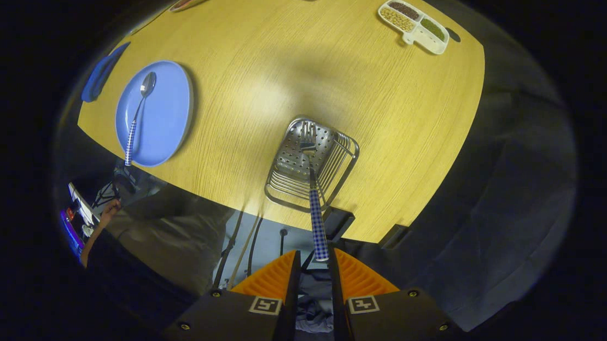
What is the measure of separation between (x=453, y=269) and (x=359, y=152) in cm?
61.3

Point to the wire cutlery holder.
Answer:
(316, 163)

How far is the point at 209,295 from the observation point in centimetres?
5.9

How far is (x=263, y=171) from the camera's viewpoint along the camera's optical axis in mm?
294

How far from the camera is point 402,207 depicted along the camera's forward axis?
35.5 centimetres

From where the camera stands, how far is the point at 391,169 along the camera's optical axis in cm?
31.1

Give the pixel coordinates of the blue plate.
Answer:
(168,115)

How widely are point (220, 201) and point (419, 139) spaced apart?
1.321 feet

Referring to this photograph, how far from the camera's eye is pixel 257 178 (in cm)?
30.0

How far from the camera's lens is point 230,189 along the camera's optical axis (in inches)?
11.91

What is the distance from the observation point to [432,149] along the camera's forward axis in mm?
296

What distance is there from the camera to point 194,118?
9.61 inches

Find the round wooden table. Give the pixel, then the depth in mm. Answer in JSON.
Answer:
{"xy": [303, 70], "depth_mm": 229}

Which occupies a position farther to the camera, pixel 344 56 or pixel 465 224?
pixel 465 224

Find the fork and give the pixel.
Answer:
[315, 208]

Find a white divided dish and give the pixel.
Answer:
(415,25)

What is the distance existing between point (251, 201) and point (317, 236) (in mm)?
209

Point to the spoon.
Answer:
[132,136]

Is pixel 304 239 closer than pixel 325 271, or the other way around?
pixel 325 271

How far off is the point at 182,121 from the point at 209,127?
51 mm

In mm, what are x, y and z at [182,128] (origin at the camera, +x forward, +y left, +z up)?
(231, 192, 80)

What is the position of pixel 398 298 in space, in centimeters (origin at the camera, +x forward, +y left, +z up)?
(5.4, -4.4, -7.0)

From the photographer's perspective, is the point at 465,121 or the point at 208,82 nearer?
the point at 208,82
